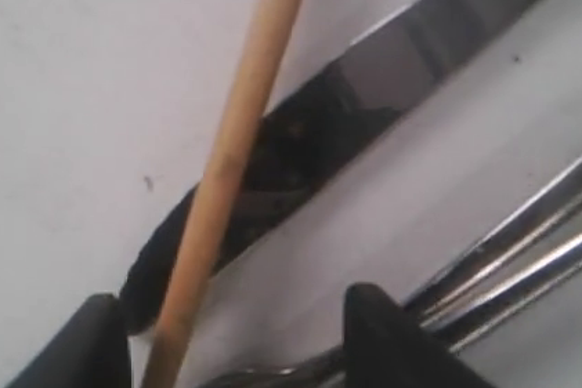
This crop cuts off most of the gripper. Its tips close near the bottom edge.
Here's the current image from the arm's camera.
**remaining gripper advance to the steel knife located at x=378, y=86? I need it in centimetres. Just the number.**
2

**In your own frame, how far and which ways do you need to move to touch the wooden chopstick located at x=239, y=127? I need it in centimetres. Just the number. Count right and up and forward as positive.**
[+0, +4, +1]

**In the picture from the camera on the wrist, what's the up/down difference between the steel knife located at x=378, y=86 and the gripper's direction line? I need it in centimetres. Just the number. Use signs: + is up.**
+5

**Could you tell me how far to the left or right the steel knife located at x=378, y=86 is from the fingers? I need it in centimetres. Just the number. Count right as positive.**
+3

